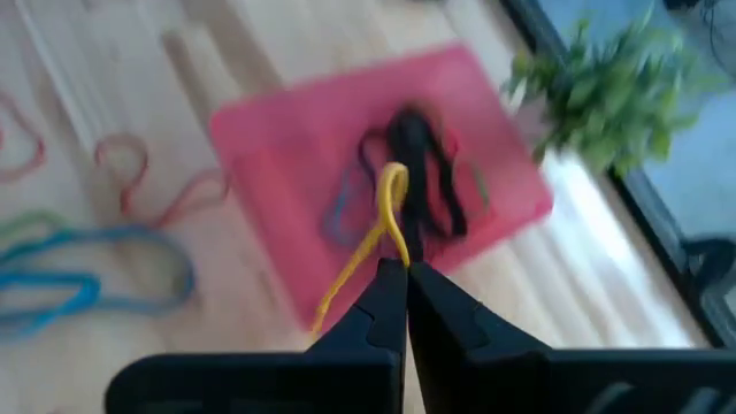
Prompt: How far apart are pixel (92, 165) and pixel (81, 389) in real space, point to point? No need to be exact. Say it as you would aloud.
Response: sixteen centimetres

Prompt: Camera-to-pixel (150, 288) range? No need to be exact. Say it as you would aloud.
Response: twenty-eight centimetres

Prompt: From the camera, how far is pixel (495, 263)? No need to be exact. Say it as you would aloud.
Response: thirty-nine centimetres

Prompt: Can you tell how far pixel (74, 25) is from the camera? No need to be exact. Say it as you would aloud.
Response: thirty-one centimetres

